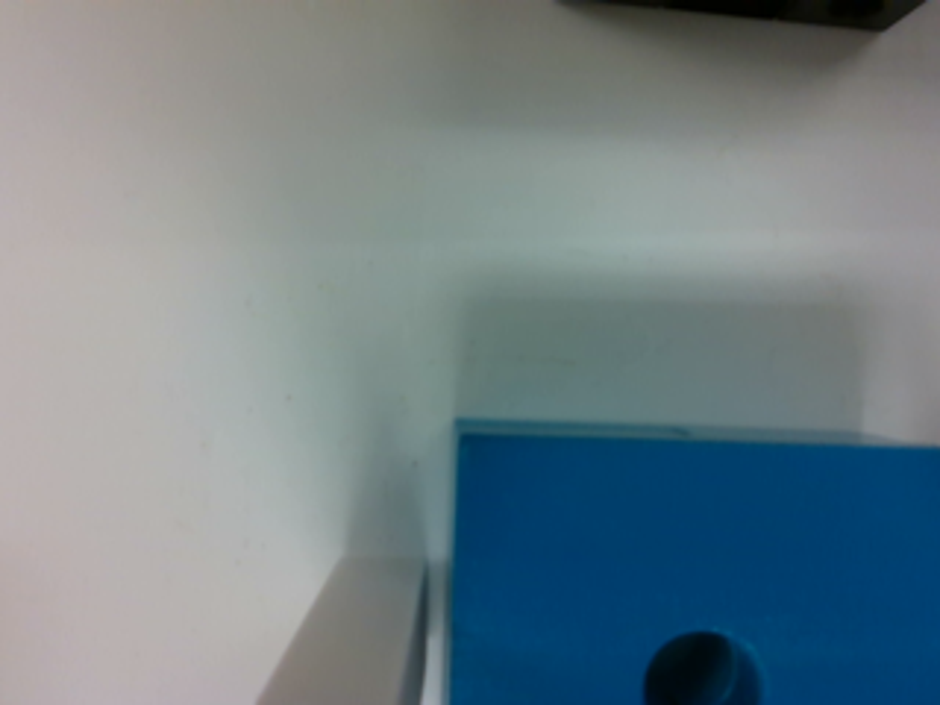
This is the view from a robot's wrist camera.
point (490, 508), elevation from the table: 30 millimeters
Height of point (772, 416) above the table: 0 millimeters
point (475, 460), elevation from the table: 30 millimeters
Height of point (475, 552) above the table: 30 millimeters
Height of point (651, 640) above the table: 30 millimeters
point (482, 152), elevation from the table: 0 millimeters
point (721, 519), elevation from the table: 30 millimeters
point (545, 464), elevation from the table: 30 millimeters
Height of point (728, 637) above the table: 30 millimeters
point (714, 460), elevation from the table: 30 millimeters
